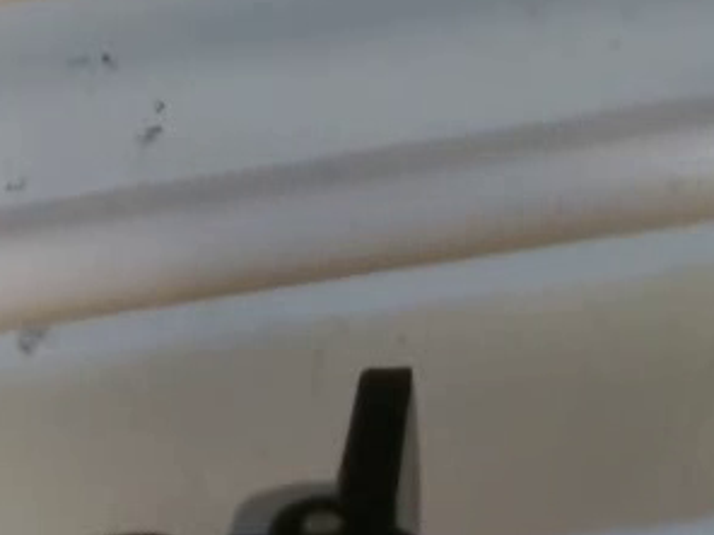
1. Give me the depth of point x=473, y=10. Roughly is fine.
15 in
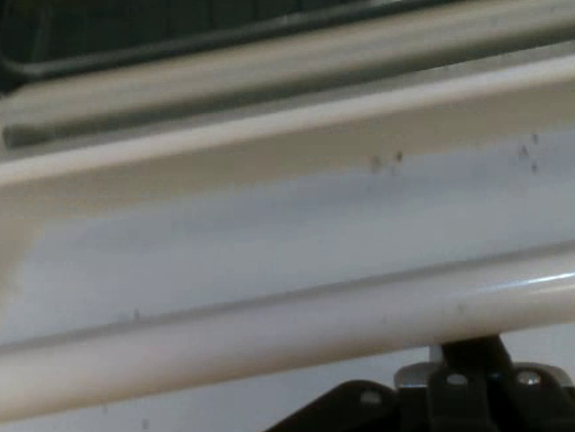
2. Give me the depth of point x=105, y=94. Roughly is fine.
16 in
